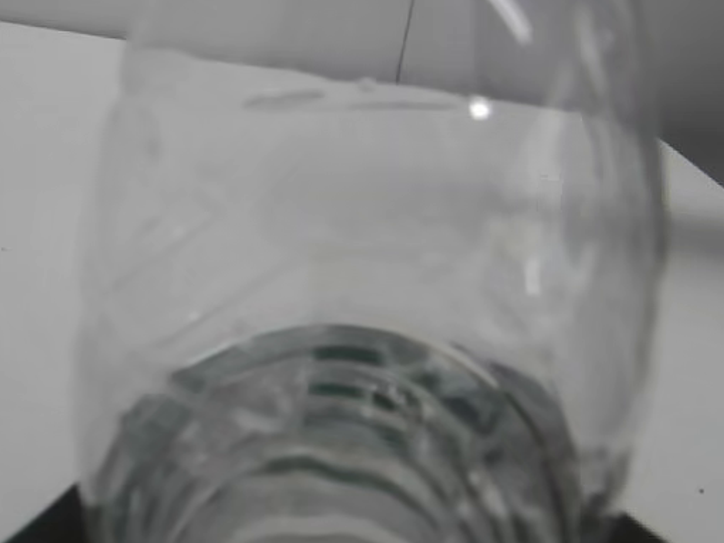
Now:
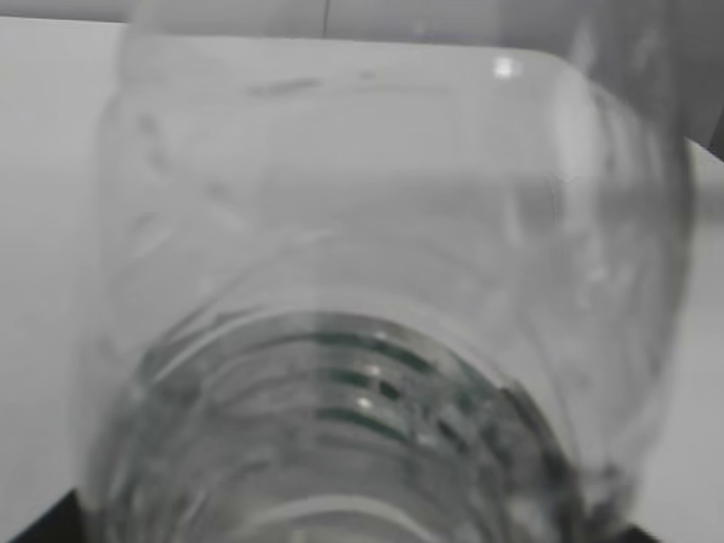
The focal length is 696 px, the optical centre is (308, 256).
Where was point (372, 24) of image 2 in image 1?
[446, 84]
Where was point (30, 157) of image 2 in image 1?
[117, 178]
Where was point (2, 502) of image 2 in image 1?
hidden
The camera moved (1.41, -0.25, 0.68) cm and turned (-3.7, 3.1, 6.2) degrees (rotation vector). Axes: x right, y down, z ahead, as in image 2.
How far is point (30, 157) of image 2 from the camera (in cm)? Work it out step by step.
Same point in image 1: (117, 178)
Lens distortion: small
With the camera's turn undone = (117, 178) rotated by (3.7, -3.1, -6.2) degrees = (64, 154)
Disparity in x = 64 - 30 = 34 px
Pixels from centre = 64 - 308 = -244 px
Depth = (focal length · move right - pixels from centre · move ahead) / disparity = (696 · 1.41 - (-244) · 0.68) / 34 = (981.36 - (-165.92)) / 34 = 1147.28 / 34 = 33.7 cm
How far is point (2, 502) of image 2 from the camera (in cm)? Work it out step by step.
Same point in image 1: hidden, so can't triangulate
Depth by eye ≈ 17.5 cm
